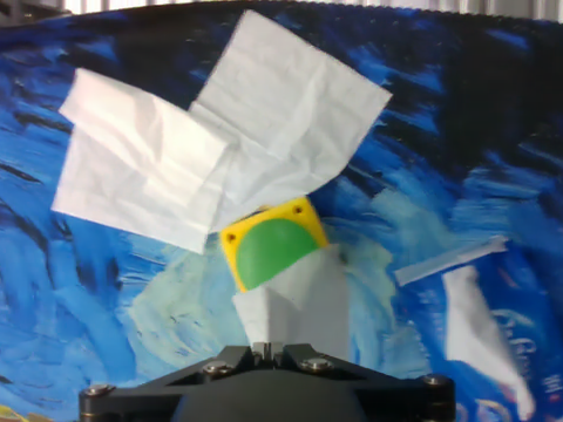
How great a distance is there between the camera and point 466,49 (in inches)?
17.22

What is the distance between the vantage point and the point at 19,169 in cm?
46.1

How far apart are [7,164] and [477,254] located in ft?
1.306

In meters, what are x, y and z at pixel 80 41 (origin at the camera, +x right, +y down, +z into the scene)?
(-0.173, -0.146, 0.456)

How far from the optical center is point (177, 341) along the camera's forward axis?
45.2cm

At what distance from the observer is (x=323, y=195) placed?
0.445 meters

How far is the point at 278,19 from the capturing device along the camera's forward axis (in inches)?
17.52

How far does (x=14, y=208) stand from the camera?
46.2 cm

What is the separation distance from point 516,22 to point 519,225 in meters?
0.166

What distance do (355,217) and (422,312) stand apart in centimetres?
9.4

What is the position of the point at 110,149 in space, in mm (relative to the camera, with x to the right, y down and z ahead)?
(-146, -53, 453)

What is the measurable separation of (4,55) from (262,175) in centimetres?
24.9

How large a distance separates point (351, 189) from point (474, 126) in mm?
113

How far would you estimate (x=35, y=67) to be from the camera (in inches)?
18.06

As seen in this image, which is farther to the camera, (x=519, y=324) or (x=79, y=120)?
(x=79, y=120)

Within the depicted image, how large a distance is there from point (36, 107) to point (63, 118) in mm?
26

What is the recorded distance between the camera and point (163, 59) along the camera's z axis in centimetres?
45.2

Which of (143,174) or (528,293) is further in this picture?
(143,174)

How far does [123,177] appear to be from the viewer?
1.488 feet

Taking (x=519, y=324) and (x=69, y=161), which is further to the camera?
(x=69, y=161)

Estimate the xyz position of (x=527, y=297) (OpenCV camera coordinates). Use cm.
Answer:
(18.2, 6.4, 39.7)
